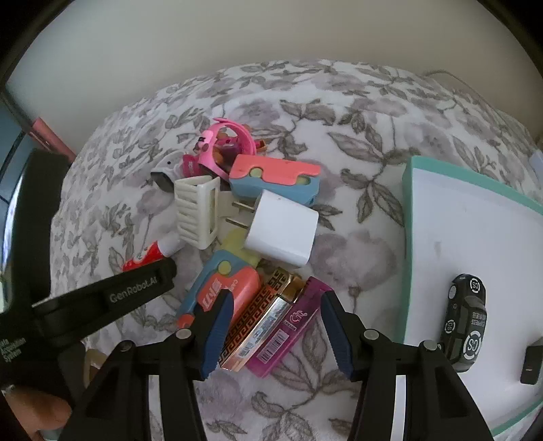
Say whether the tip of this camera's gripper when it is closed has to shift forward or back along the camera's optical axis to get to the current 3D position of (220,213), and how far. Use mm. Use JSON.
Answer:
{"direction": "forward", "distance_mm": 31}

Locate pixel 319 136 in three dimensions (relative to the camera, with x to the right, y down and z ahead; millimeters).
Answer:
(45, -105, 192)

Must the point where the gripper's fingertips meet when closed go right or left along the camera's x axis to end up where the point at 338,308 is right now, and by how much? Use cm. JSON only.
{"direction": "right", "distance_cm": 3.0}

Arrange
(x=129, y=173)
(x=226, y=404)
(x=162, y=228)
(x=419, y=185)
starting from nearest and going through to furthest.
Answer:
(x=226, y=404)
(x=419, y=185)
(x=162, y=228)
(x=129, y=173)

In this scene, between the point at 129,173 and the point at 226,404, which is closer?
the point at 226,404

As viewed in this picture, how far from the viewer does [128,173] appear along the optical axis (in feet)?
0.847

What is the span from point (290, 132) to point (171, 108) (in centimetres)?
27.1

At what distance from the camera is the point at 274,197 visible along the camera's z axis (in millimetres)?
134

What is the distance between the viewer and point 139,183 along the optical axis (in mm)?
231

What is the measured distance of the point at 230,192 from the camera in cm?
16.4

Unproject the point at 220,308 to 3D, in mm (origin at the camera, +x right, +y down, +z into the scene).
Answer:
(-26, 34, 95)

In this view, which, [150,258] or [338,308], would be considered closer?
[338,308]

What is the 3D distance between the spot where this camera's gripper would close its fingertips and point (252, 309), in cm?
1.9

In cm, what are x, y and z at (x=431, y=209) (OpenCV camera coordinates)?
(13.1, -2.5, 13.8)

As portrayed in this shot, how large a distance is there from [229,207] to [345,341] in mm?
128

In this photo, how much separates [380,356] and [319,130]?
20.8cm

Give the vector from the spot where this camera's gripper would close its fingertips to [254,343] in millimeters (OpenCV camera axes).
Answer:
(-14, 32, -5)

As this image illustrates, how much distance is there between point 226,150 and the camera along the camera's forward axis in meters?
0.179

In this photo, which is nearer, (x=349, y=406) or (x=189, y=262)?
(x=349, y=406)

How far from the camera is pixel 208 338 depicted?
0.246 ft

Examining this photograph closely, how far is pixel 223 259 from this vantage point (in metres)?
0.149

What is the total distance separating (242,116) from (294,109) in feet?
0.222

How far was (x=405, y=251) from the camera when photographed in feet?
0.450

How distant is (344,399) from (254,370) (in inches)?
2.69

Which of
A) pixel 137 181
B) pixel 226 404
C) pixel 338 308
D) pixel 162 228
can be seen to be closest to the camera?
pixel 338 308

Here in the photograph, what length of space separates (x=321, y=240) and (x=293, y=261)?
0.035 meters

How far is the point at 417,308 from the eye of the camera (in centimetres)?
11.8
